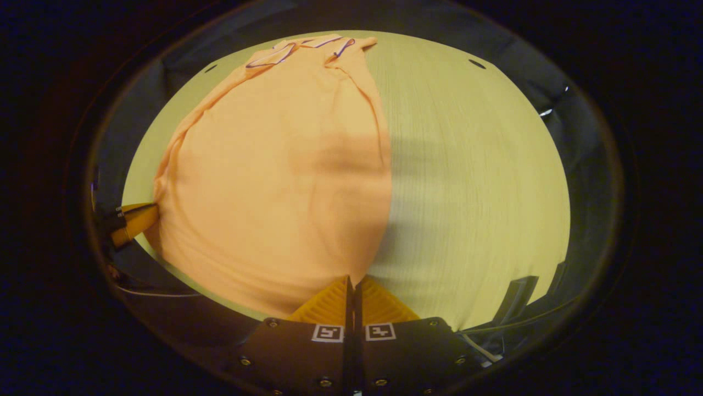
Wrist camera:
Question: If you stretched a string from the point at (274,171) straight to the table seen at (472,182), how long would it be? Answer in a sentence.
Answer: The straight-line distance between the point at (274,171) and the table seen at (472,182) is 20.4 cm.

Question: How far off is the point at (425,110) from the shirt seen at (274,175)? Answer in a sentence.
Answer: In the real scene, the shirt seen at (274,175) and the point at (425,110) are separated by 19.4 cm, point to point.

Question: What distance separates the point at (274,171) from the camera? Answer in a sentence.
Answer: In camera coordinates, the point at (274,171) has a depth of 16.2 cm.

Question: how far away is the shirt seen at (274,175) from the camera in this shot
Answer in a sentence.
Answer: The camera sees the shirt seen at (274,175) at a depth of 16.1 cm.

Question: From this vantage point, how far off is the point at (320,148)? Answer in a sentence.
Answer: In this image, the depth of the point at (320,148) is roughly 16.3 cm.

